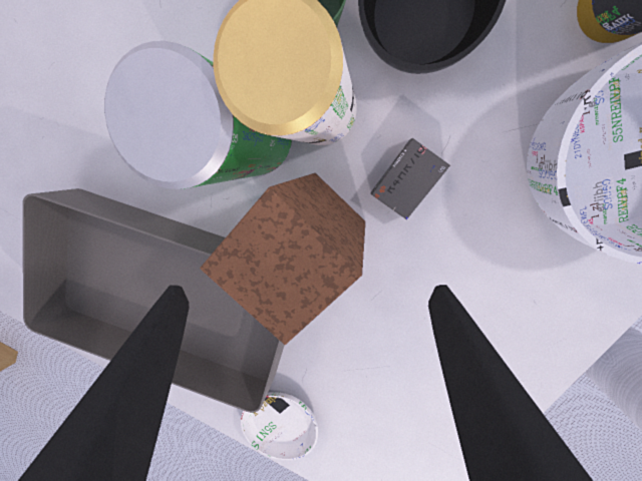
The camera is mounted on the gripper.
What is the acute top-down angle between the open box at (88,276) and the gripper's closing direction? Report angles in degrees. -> 16°
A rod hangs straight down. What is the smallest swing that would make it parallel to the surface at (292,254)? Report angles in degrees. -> 90°
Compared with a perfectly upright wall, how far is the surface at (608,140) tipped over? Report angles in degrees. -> 90°
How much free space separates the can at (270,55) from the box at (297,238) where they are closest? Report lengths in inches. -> 1 in
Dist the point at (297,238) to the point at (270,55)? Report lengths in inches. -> 3 in
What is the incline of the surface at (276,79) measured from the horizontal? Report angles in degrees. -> 0°
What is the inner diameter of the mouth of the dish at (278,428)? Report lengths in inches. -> 3 in
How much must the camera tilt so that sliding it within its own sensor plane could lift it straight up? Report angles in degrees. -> 72°
